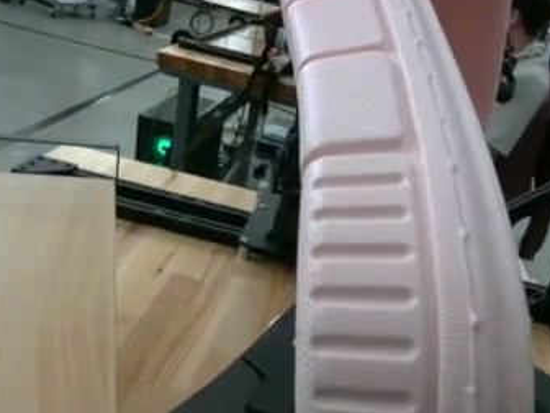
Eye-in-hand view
Q: How far away from the viewer does the spot at (508, 263) sit?
A: 5.0 in B: 1.8 in C: 2.5 in D: 3.6 in
A: C
Q: how far away is the spot at (359, 84) from the camera in this shot
A: 5.8 in B: 11.6 in C: 1.5 in D: 2.9 in
A: D
Q: From the camera, how far is the spot at (259, 95)?
A: 67.5 in B: 40.2 in
A: A
Q: the camera and the spot at (333, 84) more than 2 in apart?
A: No B: Yes
A: B
Q: Report the depth value at the spot at (315, 194).
A: 1.2 in B: 2.8 in C: 1.8 in
A: B
